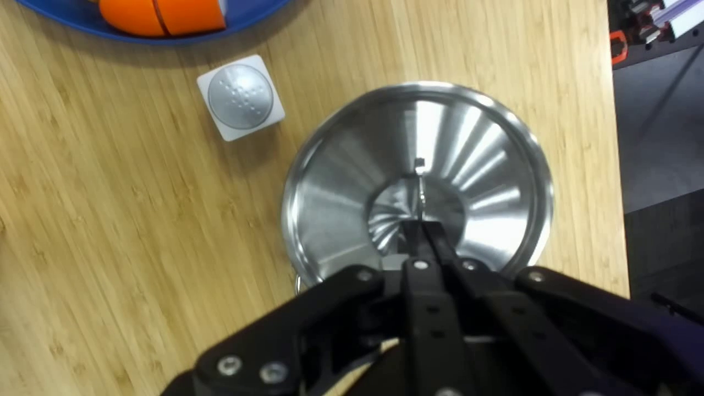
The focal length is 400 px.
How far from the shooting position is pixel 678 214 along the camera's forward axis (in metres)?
1.349

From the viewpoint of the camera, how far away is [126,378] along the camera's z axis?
0.291 meters

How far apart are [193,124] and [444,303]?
213 millimetres

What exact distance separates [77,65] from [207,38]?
3.17 inches

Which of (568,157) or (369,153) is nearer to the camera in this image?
(369,153)

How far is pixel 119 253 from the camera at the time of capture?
0.882ft

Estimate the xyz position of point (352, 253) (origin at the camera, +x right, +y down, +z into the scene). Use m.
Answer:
(0.000, 0.025, 0.184)

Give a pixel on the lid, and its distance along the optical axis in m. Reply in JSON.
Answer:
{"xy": [341, 187], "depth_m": 0.178}

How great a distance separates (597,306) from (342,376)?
7.1 centimetres

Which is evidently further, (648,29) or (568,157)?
(648,29)

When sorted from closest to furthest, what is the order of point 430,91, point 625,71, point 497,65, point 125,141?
point 430,91
point 125,141
point 497,65
point 625,71

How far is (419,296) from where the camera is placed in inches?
4.04

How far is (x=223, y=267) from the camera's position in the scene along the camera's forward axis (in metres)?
0.282

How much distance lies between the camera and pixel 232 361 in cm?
8.6

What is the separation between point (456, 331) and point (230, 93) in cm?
15.3

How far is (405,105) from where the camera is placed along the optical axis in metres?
0.167

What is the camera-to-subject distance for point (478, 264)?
129 millimetres

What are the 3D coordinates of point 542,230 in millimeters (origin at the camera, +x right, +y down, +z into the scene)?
(85, 14, 179)
